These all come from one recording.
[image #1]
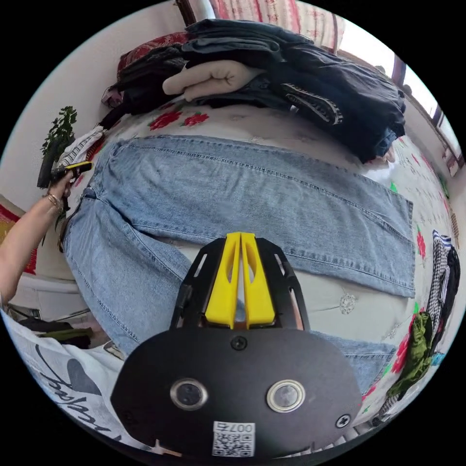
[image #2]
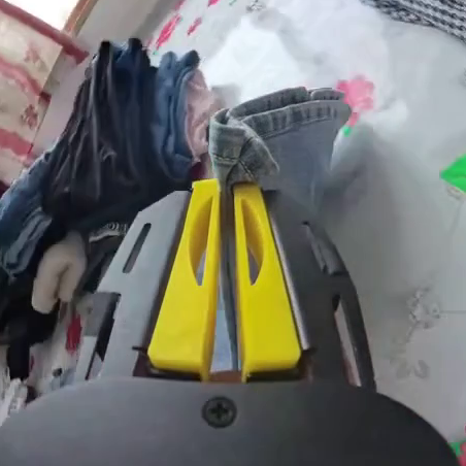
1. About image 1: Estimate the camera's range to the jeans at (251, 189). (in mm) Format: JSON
{"value_mm": 194}
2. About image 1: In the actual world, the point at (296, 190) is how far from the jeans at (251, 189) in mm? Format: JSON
{"value_mm": 68}
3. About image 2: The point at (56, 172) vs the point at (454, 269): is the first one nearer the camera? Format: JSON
{"value": false}
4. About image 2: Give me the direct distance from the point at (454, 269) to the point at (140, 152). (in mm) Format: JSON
{"value_mm": 409}
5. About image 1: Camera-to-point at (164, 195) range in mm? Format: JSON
{"value_mm": 206}
